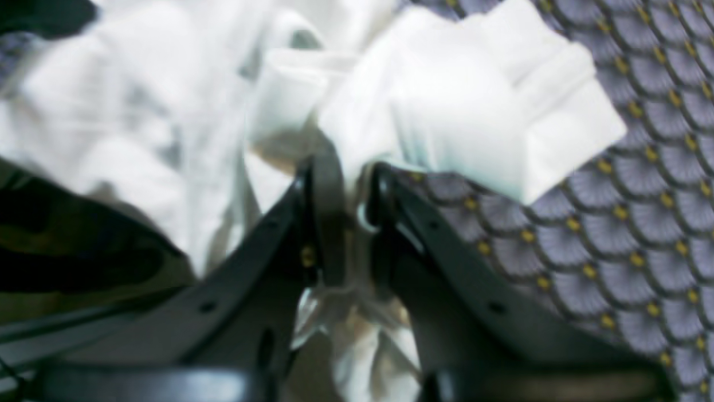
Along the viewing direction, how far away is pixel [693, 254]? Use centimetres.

18 cm

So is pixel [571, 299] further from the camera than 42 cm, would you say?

no

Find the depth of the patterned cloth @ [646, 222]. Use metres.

0.19 m

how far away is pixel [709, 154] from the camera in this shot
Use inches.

7 in

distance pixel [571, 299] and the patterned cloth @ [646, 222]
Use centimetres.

6 cm

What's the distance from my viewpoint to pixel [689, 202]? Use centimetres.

18 cm

